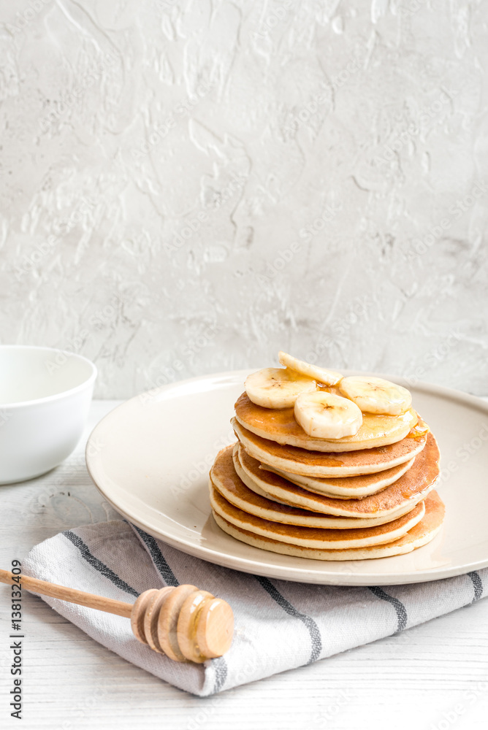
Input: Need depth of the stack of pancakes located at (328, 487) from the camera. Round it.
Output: 42 centimetres
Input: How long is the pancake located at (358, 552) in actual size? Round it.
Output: 9 centimetres
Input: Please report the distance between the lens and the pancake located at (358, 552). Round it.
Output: 43 centimetres
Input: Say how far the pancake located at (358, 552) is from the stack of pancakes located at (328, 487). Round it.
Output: 3 centimetres
